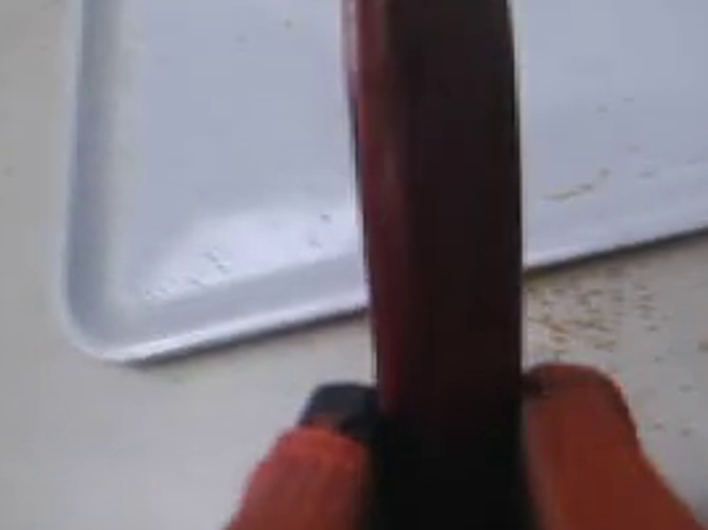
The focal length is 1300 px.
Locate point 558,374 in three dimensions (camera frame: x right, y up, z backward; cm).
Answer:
(1.8, -1.0, -11.8)

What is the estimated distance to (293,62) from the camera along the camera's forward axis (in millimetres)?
409

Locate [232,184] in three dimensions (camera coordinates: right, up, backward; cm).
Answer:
(-3.8, 2.5, -40.9)

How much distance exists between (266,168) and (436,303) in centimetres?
30.6

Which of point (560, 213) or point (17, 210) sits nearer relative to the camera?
point (560, 213)

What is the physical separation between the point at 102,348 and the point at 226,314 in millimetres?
47

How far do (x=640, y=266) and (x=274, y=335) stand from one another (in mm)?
114

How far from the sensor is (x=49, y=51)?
0.479 meters

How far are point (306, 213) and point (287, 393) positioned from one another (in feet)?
0.174

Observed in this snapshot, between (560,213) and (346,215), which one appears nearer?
(560,213)

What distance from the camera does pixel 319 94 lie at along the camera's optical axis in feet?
1.309

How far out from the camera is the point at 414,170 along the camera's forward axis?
9.7 cm

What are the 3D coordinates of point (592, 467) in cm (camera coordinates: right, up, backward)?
(1.8, -1.5, -9.9)

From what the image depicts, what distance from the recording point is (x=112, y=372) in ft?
1.375

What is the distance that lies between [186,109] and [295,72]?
0.142 ft

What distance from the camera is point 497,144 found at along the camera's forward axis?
9.8 centimetres

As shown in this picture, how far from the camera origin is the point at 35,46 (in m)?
0.484

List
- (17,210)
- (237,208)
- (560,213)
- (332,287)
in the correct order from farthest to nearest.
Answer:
1. (17,210)
2. (237,208)
3. (332,287)
4. (560,213)

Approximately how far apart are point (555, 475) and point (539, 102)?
265 mm

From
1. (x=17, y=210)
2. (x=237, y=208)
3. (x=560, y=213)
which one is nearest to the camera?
(x=560, y=213)

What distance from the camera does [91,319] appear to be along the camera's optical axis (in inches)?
16.50

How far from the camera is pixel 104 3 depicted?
46.2 cm

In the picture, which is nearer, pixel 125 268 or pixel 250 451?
pixel 250 451
